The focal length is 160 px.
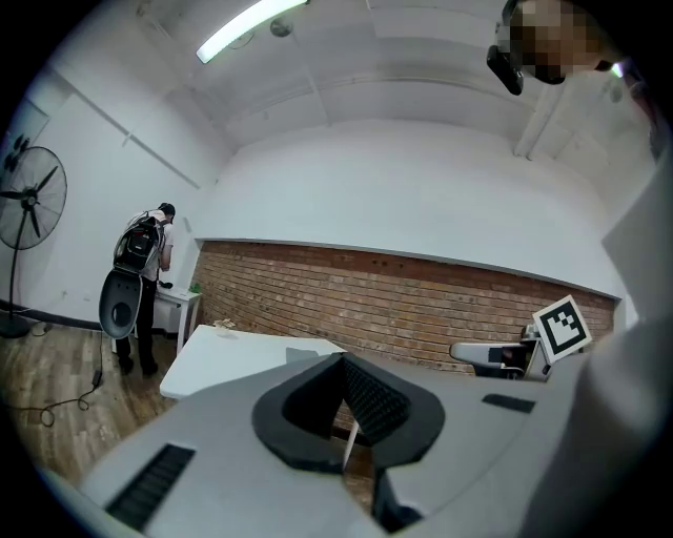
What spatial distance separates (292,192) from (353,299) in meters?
1.104

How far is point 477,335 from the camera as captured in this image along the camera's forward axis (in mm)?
814

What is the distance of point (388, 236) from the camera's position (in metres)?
1.016

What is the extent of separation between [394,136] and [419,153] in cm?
36.1

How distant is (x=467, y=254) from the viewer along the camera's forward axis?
2.786ft

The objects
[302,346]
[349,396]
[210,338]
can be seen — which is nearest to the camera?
[349,396]

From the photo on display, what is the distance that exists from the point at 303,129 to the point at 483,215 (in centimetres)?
225.3

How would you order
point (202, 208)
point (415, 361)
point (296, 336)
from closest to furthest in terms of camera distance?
1. point (415, 361)
2. point (296, 336)
3. point (202, 208)

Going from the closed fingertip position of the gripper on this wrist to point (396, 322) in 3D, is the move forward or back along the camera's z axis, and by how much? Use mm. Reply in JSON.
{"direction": "forward", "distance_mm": 880}

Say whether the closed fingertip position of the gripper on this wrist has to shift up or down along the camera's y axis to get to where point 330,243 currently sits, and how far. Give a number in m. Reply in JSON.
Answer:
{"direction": "up", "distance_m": 0.249}

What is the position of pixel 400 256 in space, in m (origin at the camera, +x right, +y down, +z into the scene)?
(0.442, -0.099, 1.098)

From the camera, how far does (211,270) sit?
162.3cm

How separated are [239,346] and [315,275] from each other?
755 millimetres

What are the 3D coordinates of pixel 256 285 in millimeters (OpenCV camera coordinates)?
(-762, 136, 1368)

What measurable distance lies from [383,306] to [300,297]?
0.630 m

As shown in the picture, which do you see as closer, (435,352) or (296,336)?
(435,352)

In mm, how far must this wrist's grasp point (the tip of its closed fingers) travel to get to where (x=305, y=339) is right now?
948

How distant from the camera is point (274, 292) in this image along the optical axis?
4.239 ft

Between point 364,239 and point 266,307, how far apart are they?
978 mm

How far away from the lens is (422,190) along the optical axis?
1.027 meters

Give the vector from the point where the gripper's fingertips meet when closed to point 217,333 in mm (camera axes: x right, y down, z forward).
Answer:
(-569, 239, 492)

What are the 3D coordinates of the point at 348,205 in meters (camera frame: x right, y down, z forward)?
(0.076, -0.498, 1.158)

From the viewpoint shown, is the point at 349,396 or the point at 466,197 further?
the point at 466,197

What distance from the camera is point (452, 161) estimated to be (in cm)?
101.6

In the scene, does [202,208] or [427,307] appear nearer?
[427,307]

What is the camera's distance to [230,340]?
59.6 centimetres

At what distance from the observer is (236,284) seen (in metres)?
1.445
